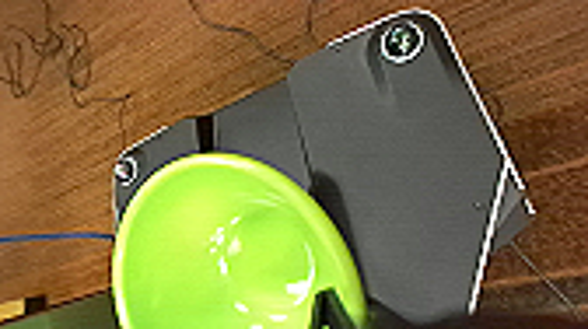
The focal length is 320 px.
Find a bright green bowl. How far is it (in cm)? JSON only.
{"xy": [232, 250], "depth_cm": 15.9}
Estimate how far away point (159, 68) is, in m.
0.96
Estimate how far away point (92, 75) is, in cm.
109.1
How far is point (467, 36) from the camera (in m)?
0.63
